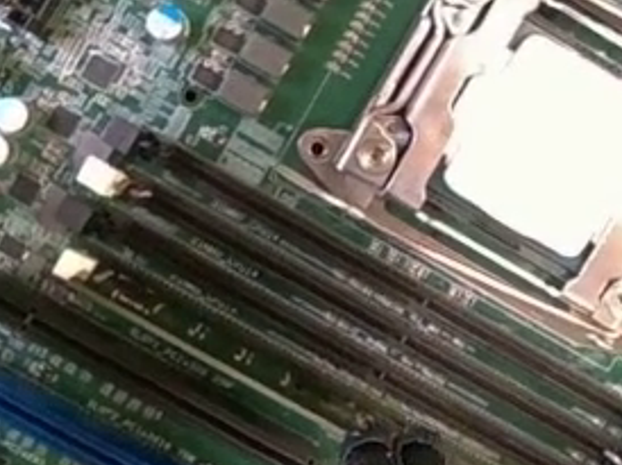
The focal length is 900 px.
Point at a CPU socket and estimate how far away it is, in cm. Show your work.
Position in the image: (545, 141)
Edge pixels: (462, 277), (617, 2)
Size in the image = sqrt((617 - 462)^2 + (277 - 2)^2) = 316 px
True size ≈ 7.4 cm
Distance = focal length * true size / size in the image = 900 * 7.4 / 316 = 21.1 cm
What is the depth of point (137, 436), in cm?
21.8
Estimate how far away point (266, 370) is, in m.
0.22
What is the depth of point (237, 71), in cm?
21.0
